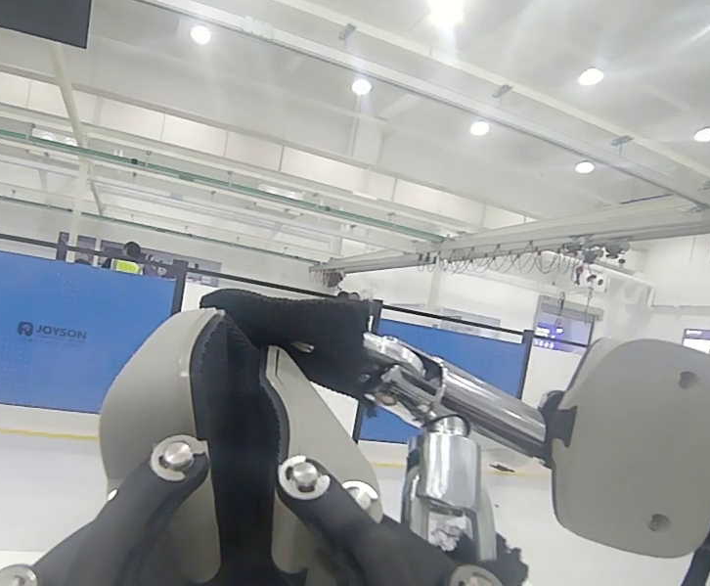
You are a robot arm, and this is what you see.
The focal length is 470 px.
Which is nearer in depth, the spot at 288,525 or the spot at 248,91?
The spot at 288,525.
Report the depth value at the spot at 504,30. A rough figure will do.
4.5 m.
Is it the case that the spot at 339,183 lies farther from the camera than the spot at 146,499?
Yes.
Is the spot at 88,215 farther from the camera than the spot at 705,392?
Yes.
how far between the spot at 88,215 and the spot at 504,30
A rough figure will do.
4.6 m.
